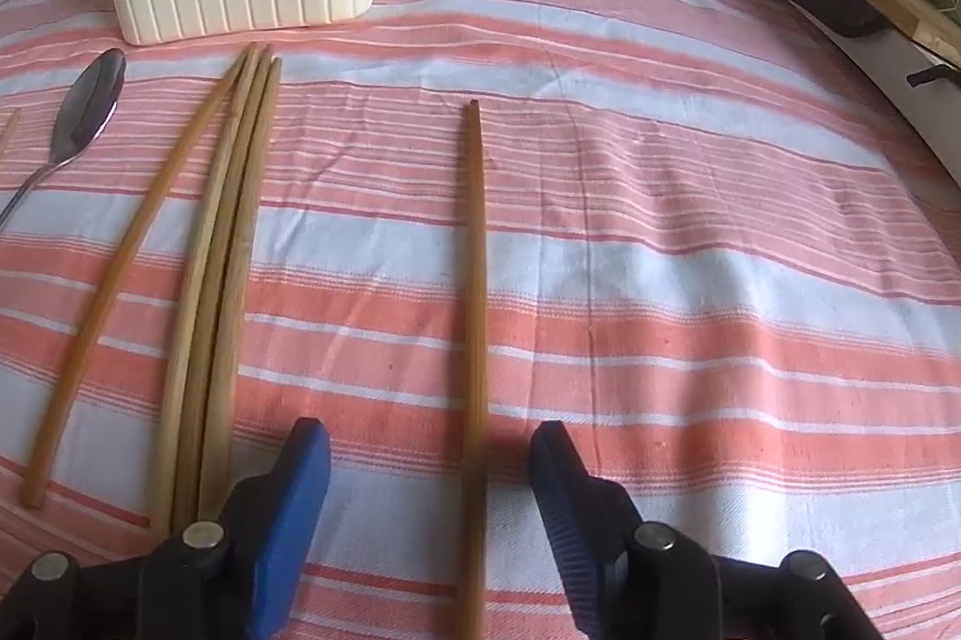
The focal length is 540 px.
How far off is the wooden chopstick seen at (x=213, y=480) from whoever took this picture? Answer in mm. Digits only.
112
